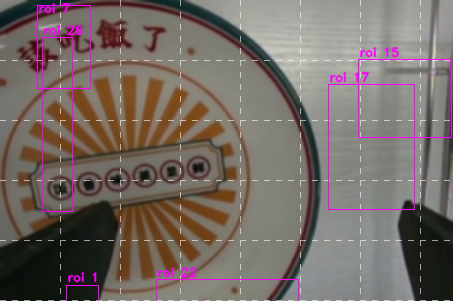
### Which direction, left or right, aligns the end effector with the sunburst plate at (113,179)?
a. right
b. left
b.

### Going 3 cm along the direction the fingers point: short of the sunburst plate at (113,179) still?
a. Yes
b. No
a.

